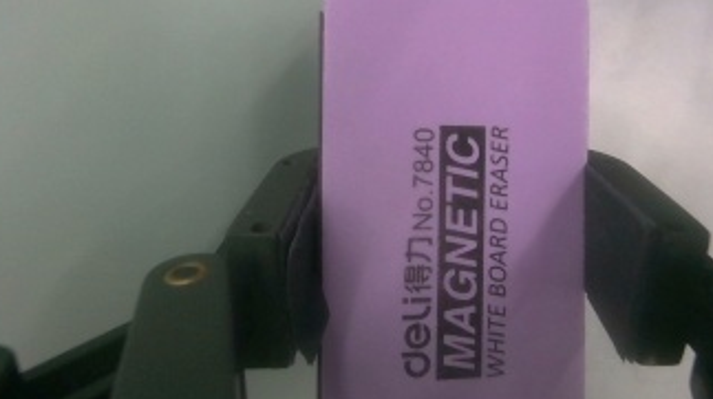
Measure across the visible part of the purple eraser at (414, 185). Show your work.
Actual span ≈ 4.8 cm
Opposite edges: (321, 185), (581, 185)
Apparent span = 581 - 321 = 260 px
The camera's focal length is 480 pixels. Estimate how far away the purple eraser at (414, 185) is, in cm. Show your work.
Distance = focal length · actual span / apparent span = 480 · 4.8 / 260 = 8.9 cm
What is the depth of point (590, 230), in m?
0.088
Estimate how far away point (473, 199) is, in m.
0.087
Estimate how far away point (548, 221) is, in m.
0.089
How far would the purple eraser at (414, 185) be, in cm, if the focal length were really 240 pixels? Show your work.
Distance = focal length · actual span / apparent span = 240 · 4.8 / 260 = 4.4 cm
